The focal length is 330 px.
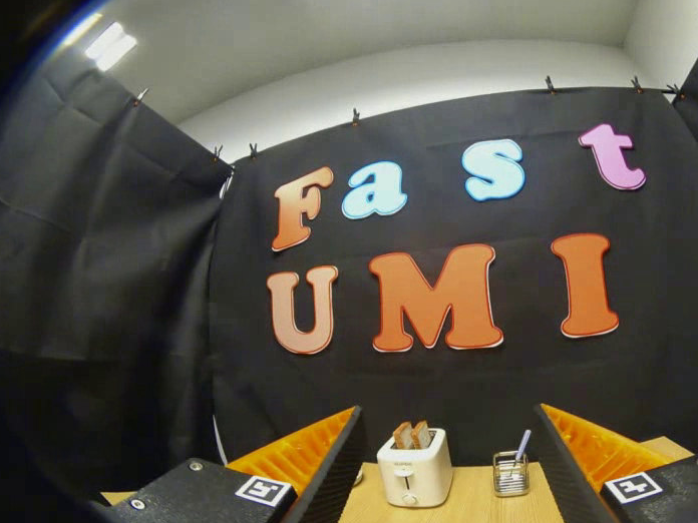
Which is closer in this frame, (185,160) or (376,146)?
(376,146)

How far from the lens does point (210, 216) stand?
4.604ft

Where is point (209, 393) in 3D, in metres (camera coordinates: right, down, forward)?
(-0.587, 0.551, 1.105)

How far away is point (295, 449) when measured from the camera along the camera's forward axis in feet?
0.367

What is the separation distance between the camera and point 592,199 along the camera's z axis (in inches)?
26.37

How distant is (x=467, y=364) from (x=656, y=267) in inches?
21.91

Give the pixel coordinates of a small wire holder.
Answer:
[510, 474]

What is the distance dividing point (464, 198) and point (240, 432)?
1190 millimetres

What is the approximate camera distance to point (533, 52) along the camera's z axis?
1556 millimetres

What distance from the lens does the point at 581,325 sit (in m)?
0.597

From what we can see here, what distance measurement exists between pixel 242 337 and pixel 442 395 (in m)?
0.735

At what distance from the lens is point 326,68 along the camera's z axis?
2258mm

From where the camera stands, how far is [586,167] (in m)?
0.707

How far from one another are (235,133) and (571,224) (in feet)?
8.387

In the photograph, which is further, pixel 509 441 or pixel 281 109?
pixel 281 109

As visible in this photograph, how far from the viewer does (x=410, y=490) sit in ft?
1.472

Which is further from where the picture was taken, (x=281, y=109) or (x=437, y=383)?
(x=281, y=109)

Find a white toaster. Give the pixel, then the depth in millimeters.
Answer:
(414, 469), 472 millimeters

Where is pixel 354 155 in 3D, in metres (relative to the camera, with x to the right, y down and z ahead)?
(0.000, -0.440, 1.154)
